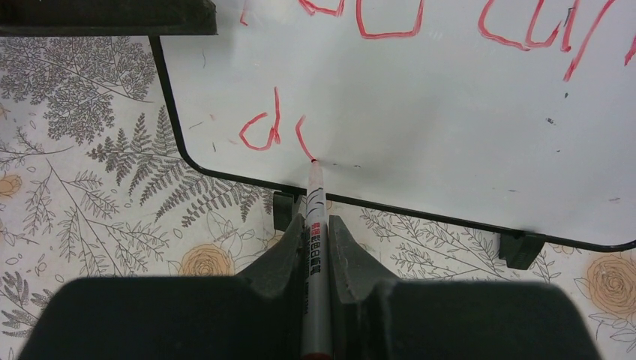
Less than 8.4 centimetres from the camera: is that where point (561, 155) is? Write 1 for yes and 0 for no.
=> 0
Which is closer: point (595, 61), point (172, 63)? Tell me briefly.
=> That's point (595, 61).
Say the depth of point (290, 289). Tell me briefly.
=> Approximately 7.2 centimetres.
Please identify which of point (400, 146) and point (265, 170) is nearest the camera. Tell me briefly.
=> Going with point (400, 146).
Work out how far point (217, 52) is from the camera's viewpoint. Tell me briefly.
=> Roughly 16.8 centimetres from the viewpoint.
